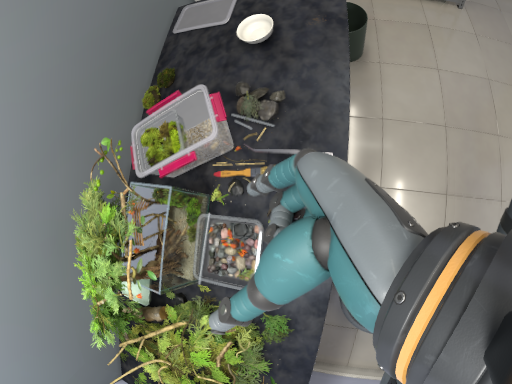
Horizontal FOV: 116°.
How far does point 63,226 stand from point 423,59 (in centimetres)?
203.1

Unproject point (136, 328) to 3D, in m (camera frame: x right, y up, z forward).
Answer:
(-0.437, -0.500, 0.763)

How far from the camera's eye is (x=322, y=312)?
1.947 ft

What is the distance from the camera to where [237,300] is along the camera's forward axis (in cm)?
13.1

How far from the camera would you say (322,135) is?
65.2 centimetres

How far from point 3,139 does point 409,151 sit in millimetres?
1726

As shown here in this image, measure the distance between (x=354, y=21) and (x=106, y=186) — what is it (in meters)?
1.606

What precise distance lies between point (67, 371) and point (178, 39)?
138.4 cm

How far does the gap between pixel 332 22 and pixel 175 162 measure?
0.667m

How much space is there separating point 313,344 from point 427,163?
1.150 meters

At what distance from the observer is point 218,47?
0.816 m

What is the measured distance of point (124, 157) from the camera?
861mm

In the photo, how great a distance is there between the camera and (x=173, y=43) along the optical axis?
35.68 inches

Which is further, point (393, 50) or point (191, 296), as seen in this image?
point (393, 50)

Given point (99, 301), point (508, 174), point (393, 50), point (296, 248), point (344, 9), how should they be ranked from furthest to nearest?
point (393, 50)
point (508, 174)
point (344, 9)
point (99, 301)
point (296, 248)

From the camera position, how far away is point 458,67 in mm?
1134

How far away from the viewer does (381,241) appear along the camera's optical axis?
0.075 m

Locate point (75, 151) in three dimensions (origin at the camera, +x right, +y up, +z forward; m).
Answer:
(-0.573, 0.129, 0.656)

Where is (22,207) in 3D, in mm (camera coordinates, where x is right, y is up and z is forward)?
(-652, -43, 494)

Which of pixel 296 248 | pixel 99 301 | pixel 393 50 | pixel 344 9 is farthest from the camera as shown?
pixel 393 50

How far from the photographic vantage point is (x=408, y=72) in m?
1.261

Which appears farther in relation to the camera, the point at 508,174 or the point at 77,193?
the point at 508,174

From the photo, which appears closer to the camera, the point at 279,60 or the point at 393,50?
the point at 279,60
